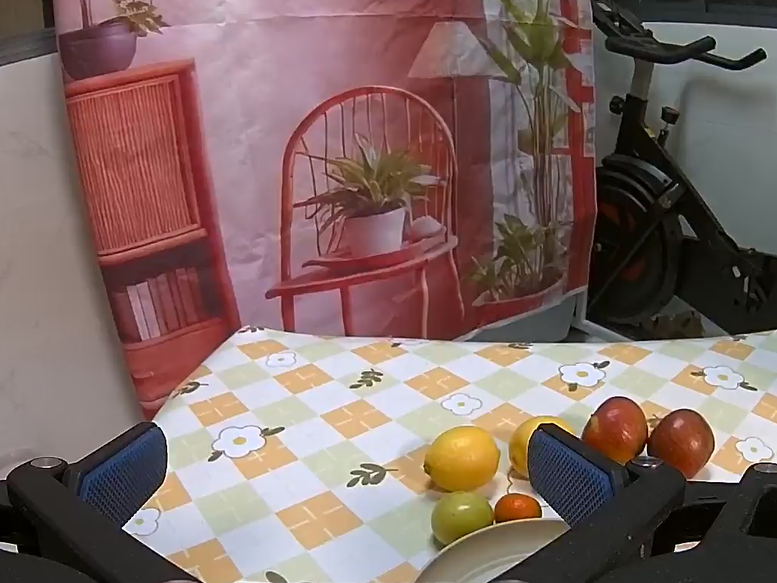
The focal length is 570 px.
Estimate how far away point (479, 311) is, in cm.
132.7
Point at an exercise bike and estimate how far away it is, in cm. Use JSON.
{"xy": [663, 247], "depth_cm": 136.0}
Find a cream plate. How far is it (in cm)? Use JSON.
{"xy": [479, 557], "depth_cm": 37.3}
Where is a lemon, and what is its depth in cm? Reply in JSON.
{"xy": [462, 458], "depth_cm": 44.3}
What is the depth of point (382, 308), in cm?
117.6
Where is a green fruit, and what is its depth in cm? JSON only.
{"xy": [462, 512], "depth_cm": 39.1}
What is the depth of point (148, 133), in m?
0.833
